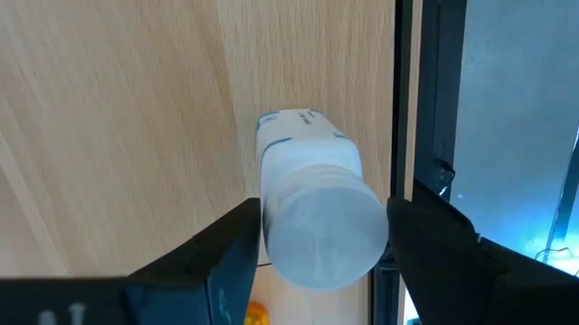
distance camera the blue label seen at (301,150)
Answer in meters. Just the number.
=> 0.105
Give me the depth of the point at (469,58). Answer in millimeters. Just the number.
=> 1044
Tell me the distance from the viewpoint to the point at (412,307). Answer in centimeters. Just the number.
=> 27.7
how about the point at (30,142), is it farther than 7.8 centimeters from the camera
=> yes
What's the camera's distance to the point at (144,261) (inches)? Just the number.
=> 7.3
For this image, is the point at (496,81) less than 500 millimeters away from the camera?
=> no
